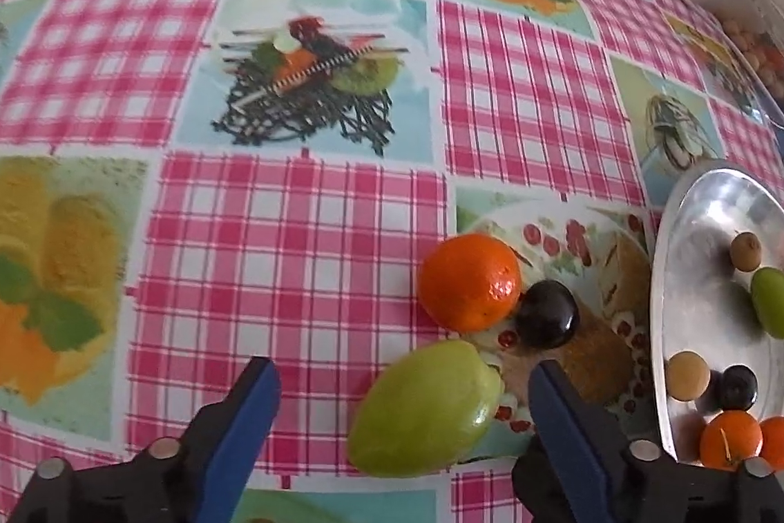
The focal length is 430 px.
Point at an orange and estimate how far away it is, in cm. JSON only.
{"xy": [471, 276], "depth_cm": 13.8}
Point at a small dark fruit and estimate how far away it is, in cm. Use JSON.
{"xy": [548, 316], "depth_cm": 15.5}
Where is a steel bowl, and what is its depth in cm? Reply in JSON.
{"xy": [702, 310], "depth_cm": 20.2}
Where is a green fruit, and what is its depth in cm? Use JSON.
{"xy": [433, 403], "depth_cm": 12.0}
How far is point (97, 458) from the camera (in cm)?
11.4
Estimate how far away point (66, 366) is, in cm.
12.2
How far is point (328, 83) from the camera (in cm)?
18.9
